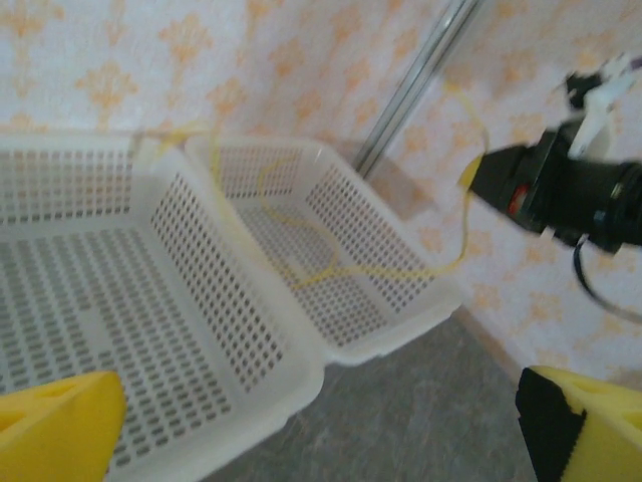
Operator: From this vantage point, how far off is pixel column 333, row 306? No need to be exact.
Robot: around 54 centimetres
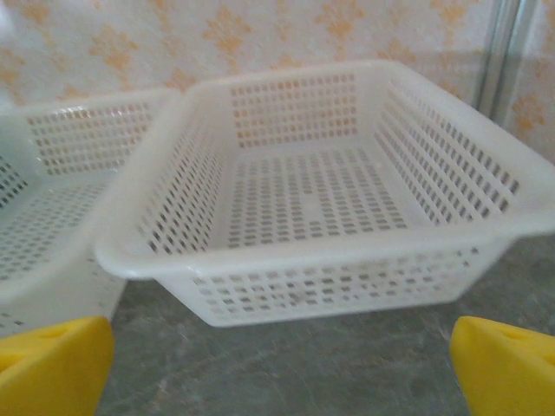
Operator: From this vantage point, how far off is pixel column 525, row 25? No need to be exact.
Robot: around 41 centimetres
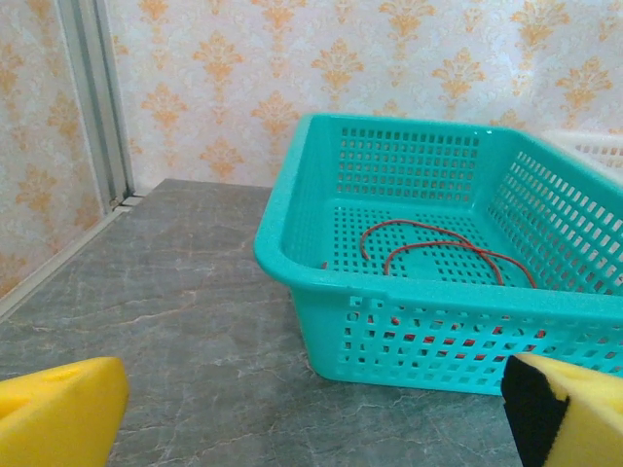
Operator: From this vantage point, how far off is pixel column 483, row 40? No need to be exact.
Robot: around 42 centimetres
